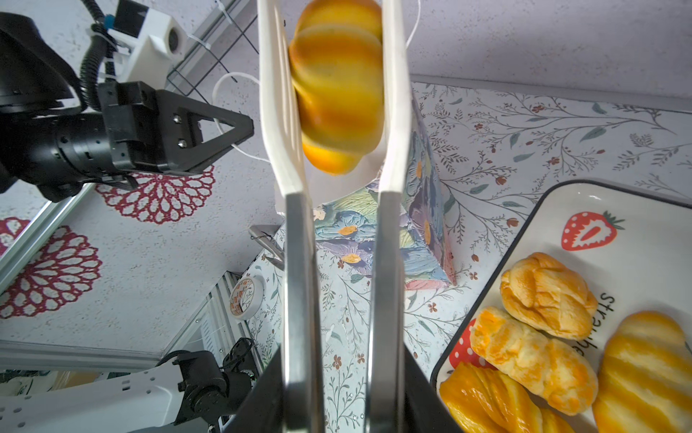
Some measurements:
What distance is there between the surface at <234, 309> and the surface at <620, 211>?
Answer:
They're about 70.5 centimetres apart.
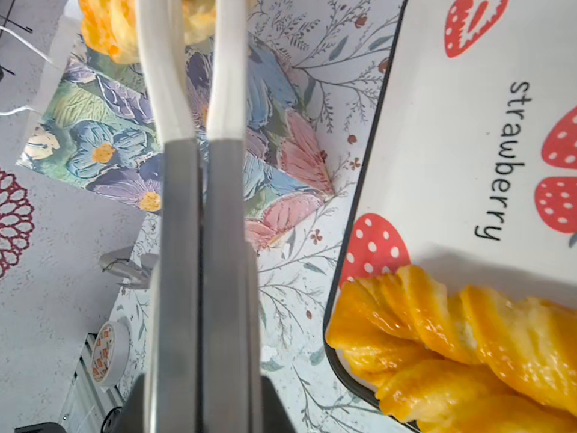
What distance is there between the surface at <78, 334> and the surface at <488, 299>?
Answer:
They're about 73.4 centimetres apart.
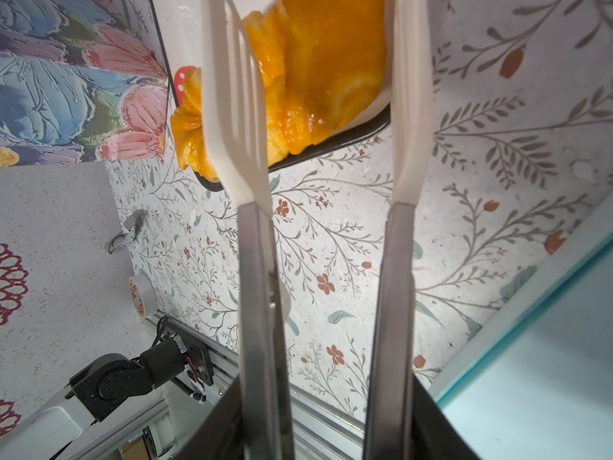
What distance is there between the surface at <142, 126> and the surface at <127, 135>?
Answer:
They're about 2.1 centimetres apart.
